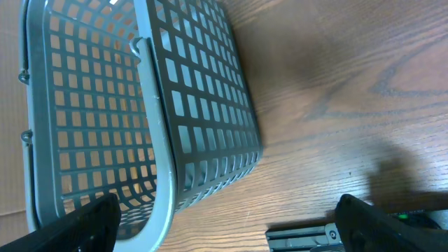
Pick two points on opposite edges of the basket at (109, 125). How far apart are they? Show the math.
True size: about 31.1 cm
Edge pixels: (29, 125), (256, 125)
Size in pixels = 256 - 29 = 227 px
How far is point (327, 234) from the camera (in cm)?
33.5
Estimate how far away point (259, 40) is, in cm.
42.9
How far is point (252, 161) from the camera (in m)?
0.353
